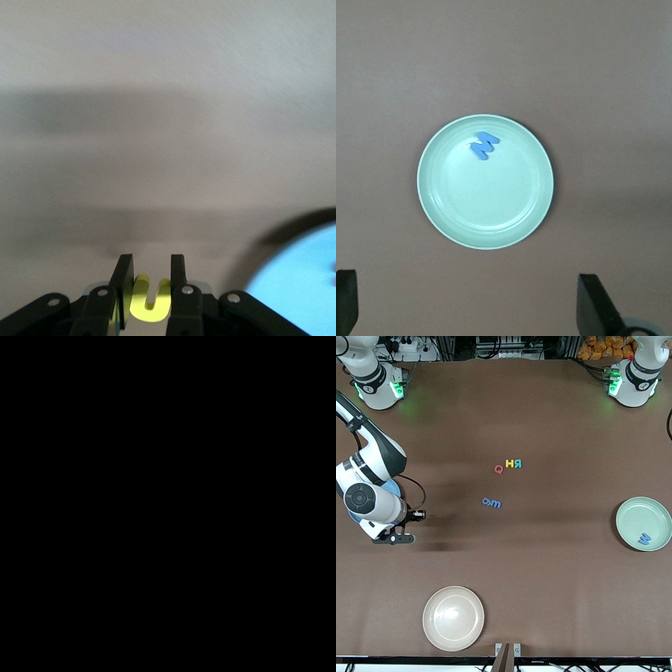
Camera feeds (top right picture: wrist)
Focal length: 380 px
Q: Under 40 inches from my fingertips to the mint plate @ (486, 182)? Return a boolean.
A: true
